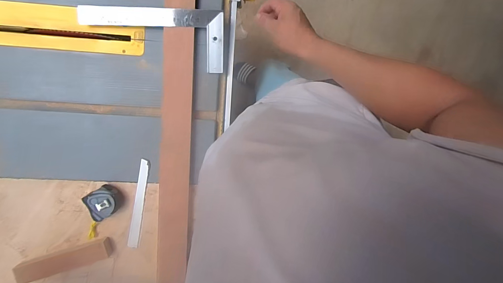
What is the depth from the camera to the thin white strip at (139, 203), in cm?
58.6
